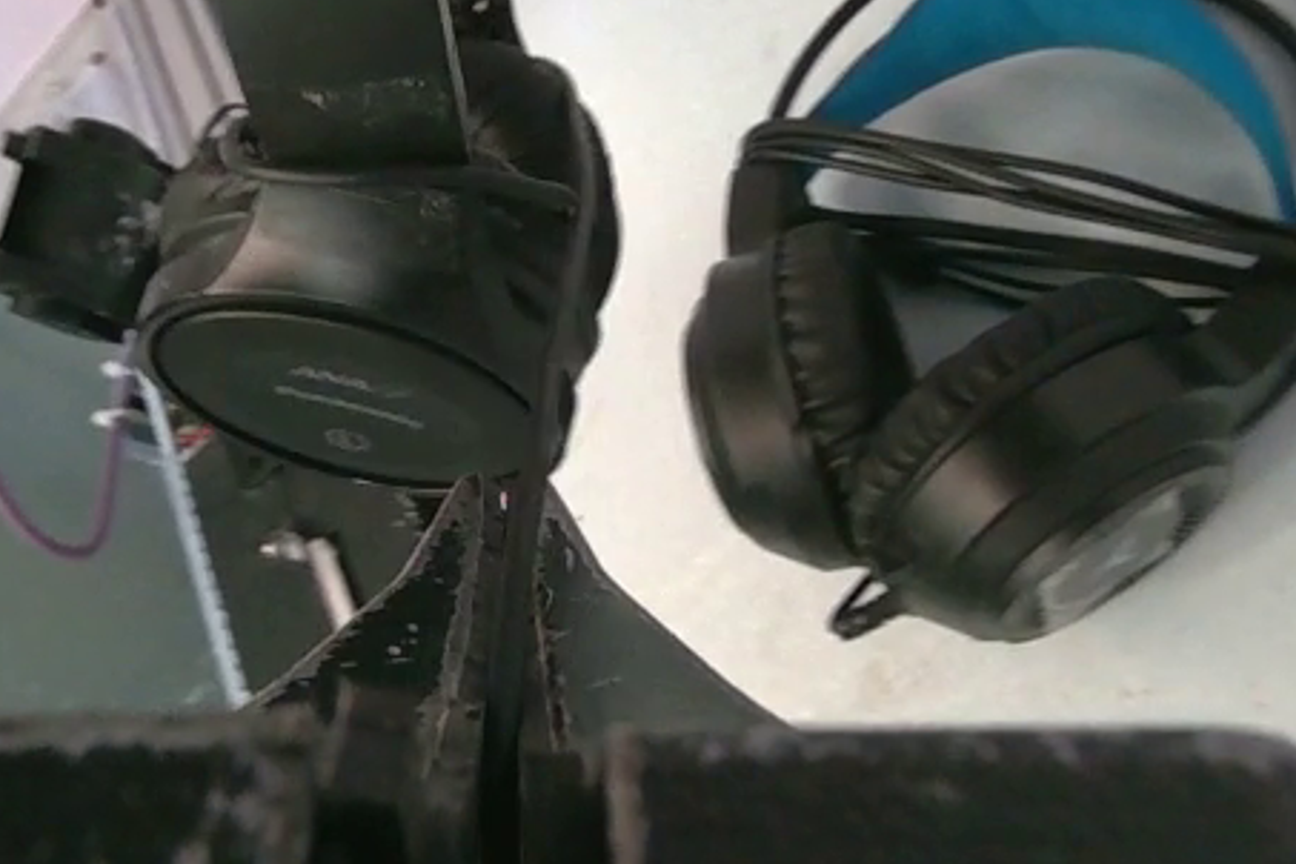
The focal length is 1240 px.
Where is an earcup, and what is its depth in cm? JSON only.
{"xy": [1102, 313], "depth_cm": 29.7}
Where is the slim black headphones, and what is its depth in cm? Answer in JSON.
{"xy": [1002, 479], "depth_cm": 28.9}
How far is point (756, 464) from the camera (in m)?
0.34
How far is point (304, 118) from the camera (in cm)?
15.3
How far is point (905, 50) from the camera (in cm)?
39.7
